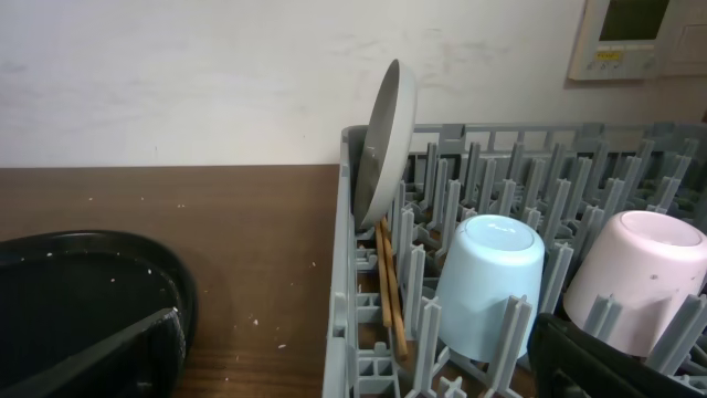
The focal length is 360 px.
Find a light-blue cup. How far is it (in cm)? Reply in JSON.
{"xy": [492, 271], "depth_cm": 22.3}
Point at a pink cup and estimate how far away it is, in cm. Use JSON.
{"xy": [644, 265], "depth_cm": 22.8}
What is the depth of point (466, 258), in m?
0.232
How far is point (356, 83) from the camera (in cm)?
56.6
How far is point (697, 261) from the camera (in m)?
0.220
